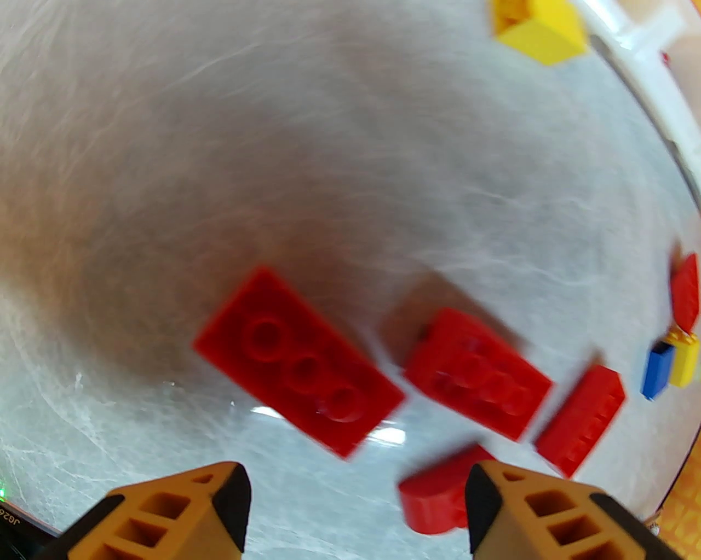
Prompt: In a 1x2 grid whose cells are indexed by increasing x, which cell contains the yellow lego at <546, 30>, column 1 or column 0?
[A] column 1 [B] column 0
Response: [A]

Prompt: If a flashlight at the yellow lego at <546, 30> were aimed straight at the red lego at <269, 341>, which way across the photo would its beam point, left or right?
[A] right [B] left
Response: [B]

